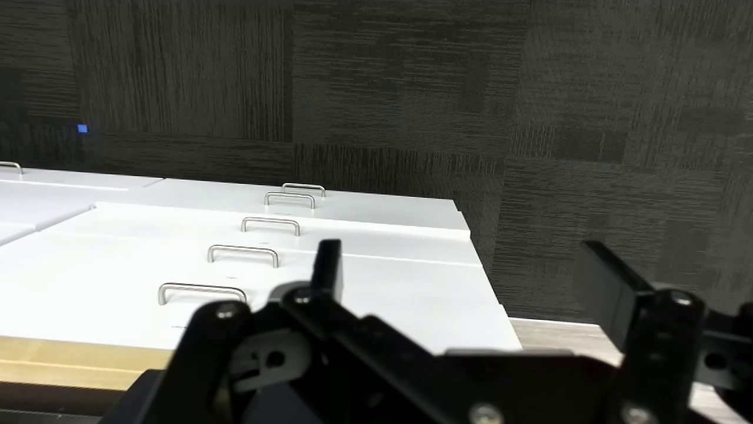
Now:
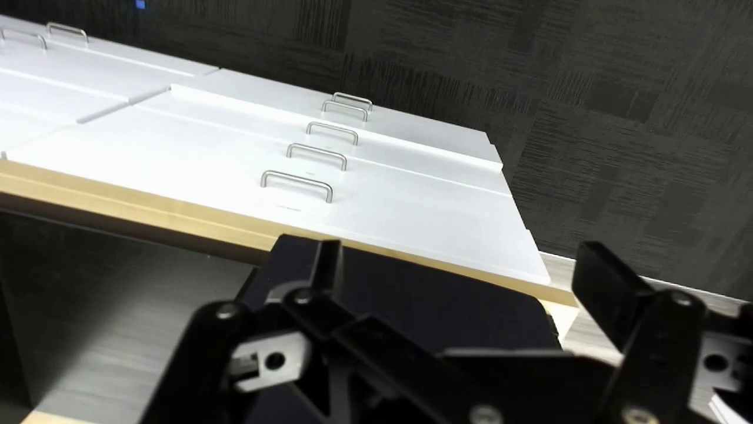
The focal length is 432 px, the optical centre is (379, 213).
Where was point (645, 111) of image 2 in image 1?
[618, 151]
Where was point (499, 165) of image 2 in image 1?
[466, 232]
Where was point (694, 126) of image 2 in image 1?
[674, 159]
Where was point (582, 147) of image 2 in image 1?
[562, 199]
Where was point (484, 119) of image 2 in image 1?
[451, 186]
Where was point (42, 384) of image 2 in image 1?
out of view
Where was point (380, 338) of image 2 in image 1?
on the gripper
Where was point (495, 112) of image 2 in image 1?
[460, 177]
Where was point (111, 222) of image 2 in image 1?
out of view
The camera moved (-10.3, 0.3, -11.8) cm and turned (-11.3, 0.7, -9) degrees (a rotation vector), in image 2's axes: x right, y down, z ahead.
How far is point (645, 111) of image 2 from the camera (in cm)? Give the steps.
Same point in image 1: (618, 151)
Lens distortion: small
Corrected for the turn = (618, 151) rotated by (11.3, -0.7, 9) degrees = (634, 102)
Shift in x = 634 - 645 = -11 px
Pixels from centre = 634 - 379 = 255 px
Depth = (focal length * move right - pixels from centre * move ahead) / shift = (432 * (-10.3) - 255 * (-11.8)) / (-11) = (-4449.6 - (-3009)) / (-11) = -1440.6 / (-11) = 131.0 cm
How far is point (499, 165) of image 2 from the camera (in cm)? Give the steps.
Same point in image 1: (466, 232)
Lens distortion: small
Corrected for the turn = (466, 232) rotated by (11.3, -0.7, 9) degrees = (464, 160)
Shift in x = 464 - 499 = -35 px
Pixels from centre = 464 - 379 = 85 px
Depth = (focal length * move right - pixels from centre * move ahead) / shift = (432 * (-10.3) - 85 * (-11.8)) / (-35) = (-4449.6 - (-1003)) / (-35) = -3446.6 / (-35) = 98.5 cm
